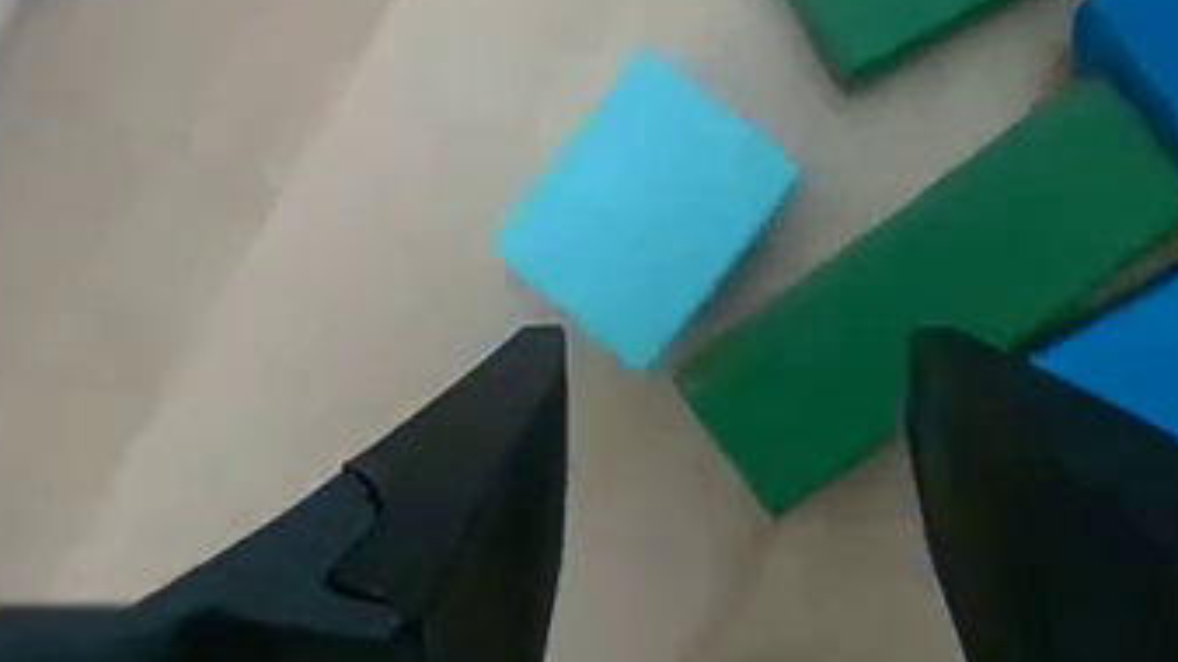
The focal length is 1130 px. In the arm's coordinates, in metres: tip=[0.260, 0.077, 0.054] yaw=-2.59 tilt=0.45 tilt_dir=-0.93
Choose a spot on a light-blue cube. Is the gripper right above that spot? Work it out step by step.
Light-blue cube: pixel (646, 207)
Spot straight below the gripper: (714, 372)
Gap right in the picture ≈ -0.009 m
Gap up in the picture ≈ 0.023 m
Picture right, in the arm's axes = (cos(yaw), sin(yaw)) = (cos(-2.59), sin(-2.59)) = (-0.852, -0.524)
Picture up, in the arm's axes = (-sin(yaw), cos(yaw)) = (0.524, -0.852)
Move = gap right * picture right + gap up * picture up = -0.009 * (-0.852, -0.524) + 0.023 * (0.524, -0.852) = (0.020, -0.015) m
Target = tip + move = (0.260, 0.077) + (0.020, -0.015) = (0.280, 0.062) m
Length of the move = sqrt(0.020^2 + (-0.015)^2) = 0.025 m
Lined up (within 0.02 m)? 0.025 >= 0.02, so no
